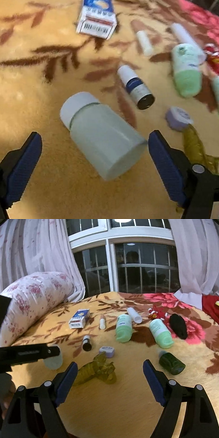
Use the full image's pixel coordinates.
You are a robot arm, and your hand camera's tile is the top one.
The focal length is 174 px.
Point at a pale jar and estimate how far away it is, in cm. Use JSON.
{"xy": [102, 134], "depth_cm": 11.2}
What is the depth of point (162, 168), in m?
0.09
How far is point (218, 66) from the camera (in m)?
0.31
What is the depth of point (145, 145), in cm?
11.5
